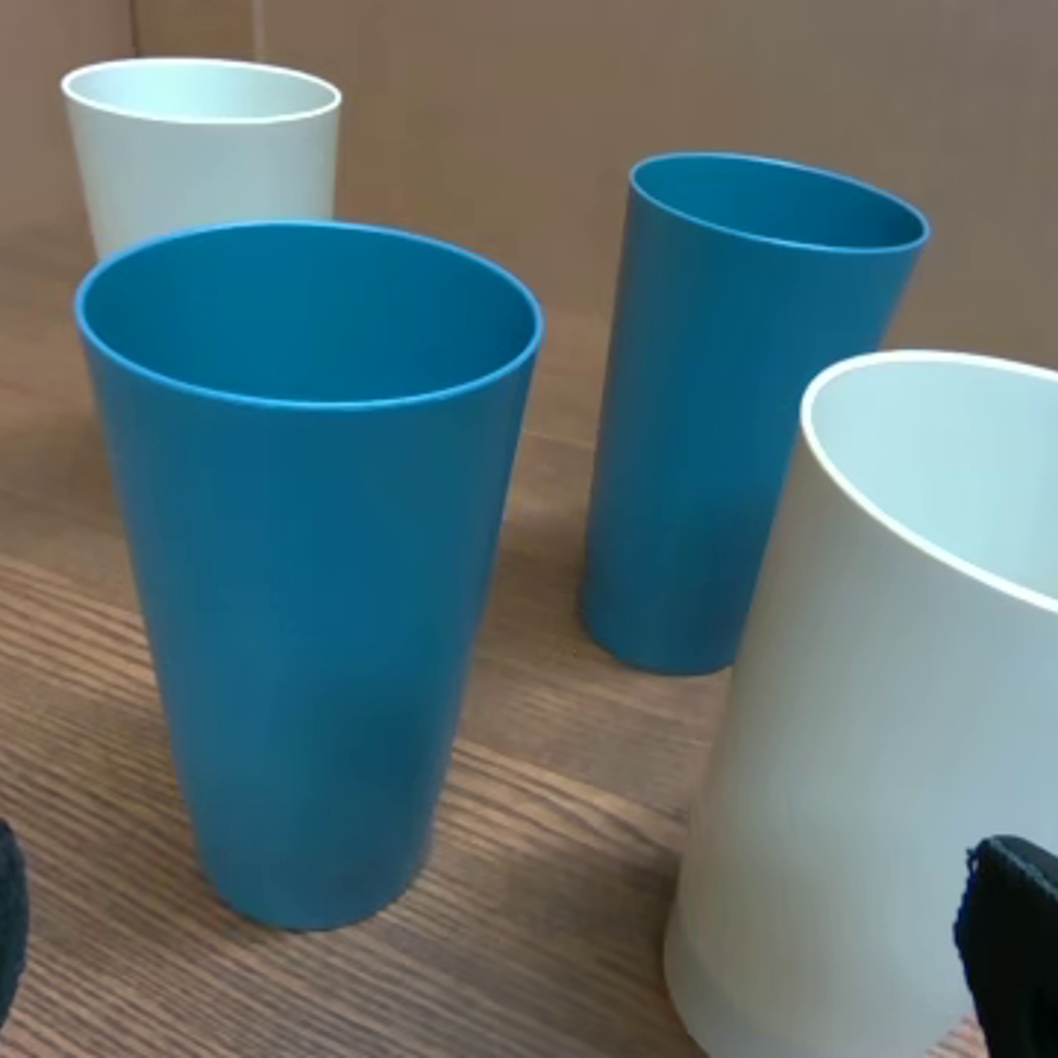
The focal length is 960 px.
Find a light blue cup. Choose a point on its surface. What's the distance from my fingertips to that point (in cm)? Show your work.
Where the fingertips would meet: pixel (493, 870), depth: about 9.5 cm
Light blue cup: pixel (312, 348), depth: about 23.8 cm
Ahead = object depth - fingertip depth = 23.8 - 9.5 = 14.3 cm
Right of the fingertips: about -4.6 cm
Down from the fingertips: about -7.9 cm
Straight-line distance = sqrt(ahead^2 + right^2 + down^2) = sqrt(14.3^2 + (-4.6)^2 + (-7.9)^2) = 17.0 cm
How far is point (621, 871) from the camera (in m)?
0.284
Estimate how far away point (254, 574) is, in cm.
17.8
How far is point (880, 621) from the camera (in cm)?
15.4
